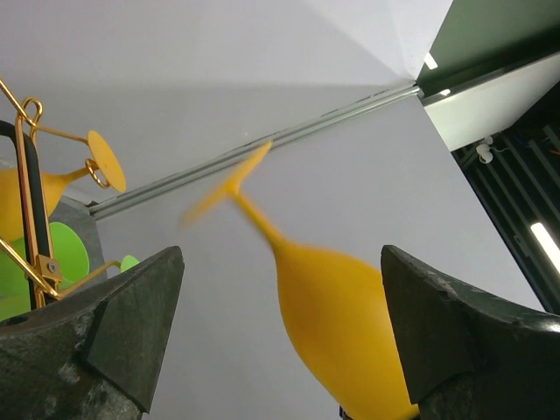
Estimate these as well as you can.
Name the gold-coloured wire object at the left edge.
A wire rack holding stemware
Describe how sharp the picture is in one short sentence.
The yellow item near the middle is blurred, while the metal wire stand and the gripper fingers look fairly sharp.
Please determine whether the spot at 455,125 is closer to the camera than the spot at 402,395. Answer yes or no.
No.
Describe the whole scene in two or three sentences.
A tilted view shows a yellow stemmed glass, blurred and upside down, by the dark fingers of a gripper. On the left, a gold-coloured wire rack has another yellow glass and something bright green by it. Behind them are plain grey-white panels, with a dark ceiling area and a bright light on the right.
